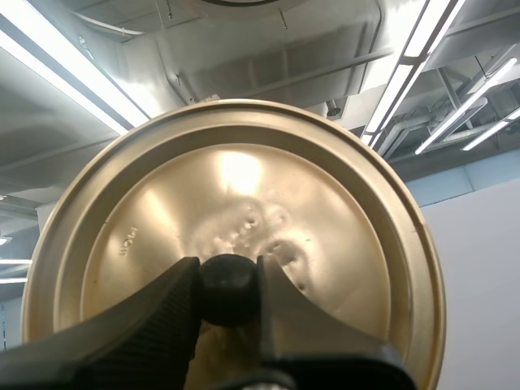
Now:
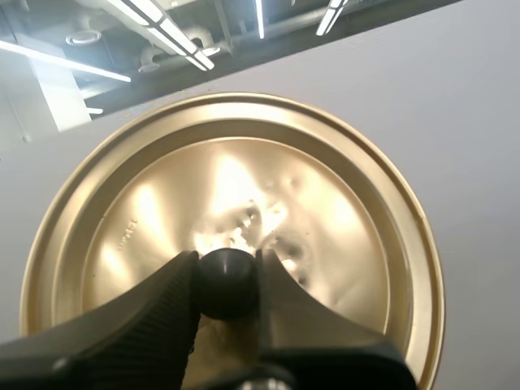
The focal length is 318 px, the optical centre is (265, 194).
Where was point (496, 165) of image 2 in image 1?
[484, 303]
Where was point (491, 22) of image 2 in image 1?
[455, 201]
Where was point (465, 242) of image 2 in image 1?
[474, 372]
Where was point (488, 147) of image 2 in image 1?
[474, 288]
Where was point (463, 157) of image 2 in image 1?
[455, 296]
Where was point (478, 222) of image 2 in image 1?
[481, 353]
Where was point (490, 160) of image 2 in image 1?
[478, 299]
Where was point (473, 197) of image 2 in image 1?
[471, 329]
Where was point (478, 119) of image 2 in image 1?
[460, 266]
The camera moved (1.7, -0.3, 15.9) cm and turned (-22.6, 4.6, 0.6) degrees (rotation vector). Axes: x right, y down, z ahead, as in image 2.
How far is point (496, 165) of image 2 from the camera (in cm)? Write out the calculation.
Match in image 1: (484, 303)
Lens distortion: small
Without the rotation = (484, 303) rotated by (22.6, -4.6, -0.6) degrees = (439, 170)
Parallax in x = 439 - 496 = -57 px
Pixels from centre = 439 - 265 = 174 px
Depth = (focal length × move right - pixels from centre × move ahead) / parallax = (318 × 1.7 - 174 × 15.9) / (-57) = (540.6 - 2766.6) / (-57) = -2226 / (-57) = 39.1 cm
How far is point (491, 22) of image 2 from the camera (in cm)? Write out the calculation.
Match in image 1: (455, 201)
Lens distortion: small
Without the rotation = (455, 201) rotated by (22.6, -4.6, -0.6) degrees = (433, 70)
Parallax in x = 433 - 491 = -58 px
Pixels from centre = 433 - 265 = 168 px
Depth = (focal length × move right - pixels from centre × move ahead) / parallax = (318 × 1.7 - 168 × 15.9) / (-58) = (540.6 - 2671.2) / (-58) = -2130.6 / (-58) = 36.7 cm
